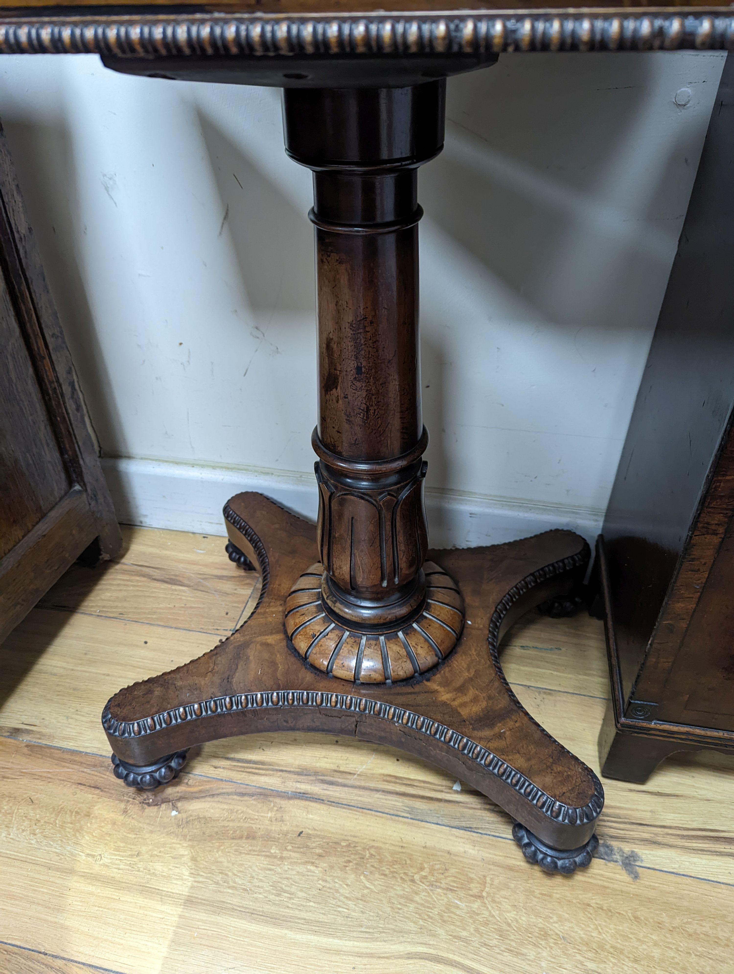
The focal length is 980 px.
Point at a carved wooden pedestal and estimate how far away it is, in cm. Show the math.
Position in the image: (371, 530)
Endpoints: (348, 92), (389, 740)
Size in the image = √((389 - 348)² + (740 - 92)²) = 649 px
Real size ≈ 69.4 cm
Distance from the camera = focal length · real size / size in the image = 980 · 69.4 / 649 = 104.8 cm
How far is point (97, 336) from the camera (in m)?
1.303
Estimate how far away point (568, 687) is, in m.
1.205
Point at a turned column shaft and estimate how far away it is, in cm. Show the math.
Position in the image: (367, 335)
Endpoints: (363, 90), (374, 623)
Size in the image = √((374 - 363)² + (623 - 90)²) = 533 px
Real size ≈ 49.9 cm
Distance from the camera = focal length · real size / size in the image = 980 · 49.9 / 533 = 91.7 cm
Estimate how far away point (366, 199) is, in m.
0.848
